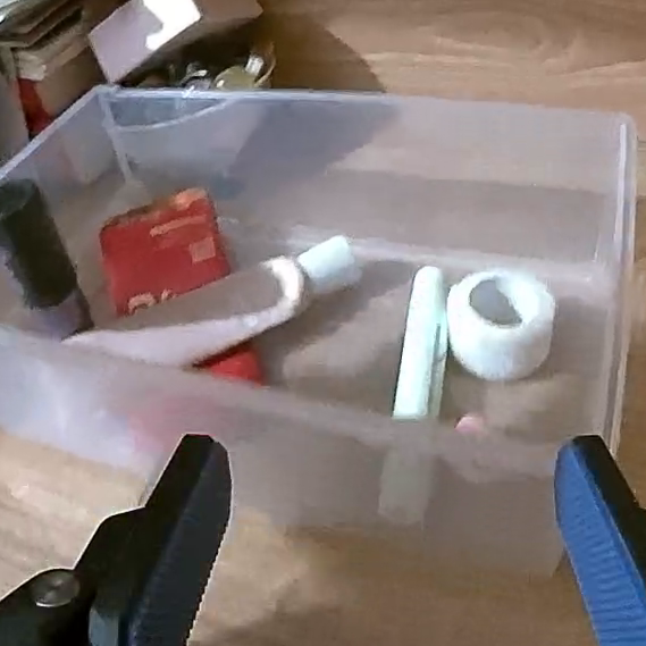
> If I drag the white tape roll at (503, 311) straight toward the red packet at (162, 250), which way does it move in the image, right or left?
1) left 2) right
1
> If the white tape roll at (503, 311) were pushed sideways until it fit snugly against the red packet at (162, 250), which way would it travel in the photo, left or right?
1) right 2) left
2
